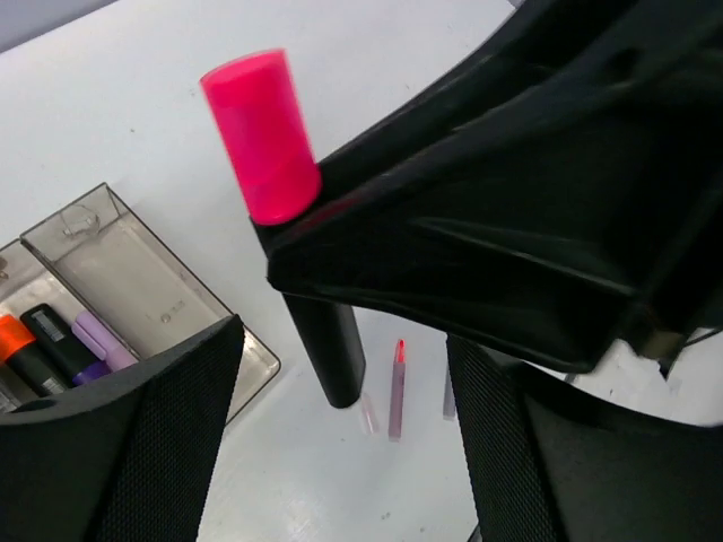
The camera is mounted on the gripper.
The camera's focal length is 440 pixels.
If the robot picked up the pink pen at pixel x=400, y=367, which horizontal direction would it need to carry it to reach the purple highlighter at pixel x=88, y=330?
left

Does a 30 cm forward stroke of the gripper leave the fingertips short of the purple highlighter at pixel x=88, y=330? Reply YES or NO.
NO

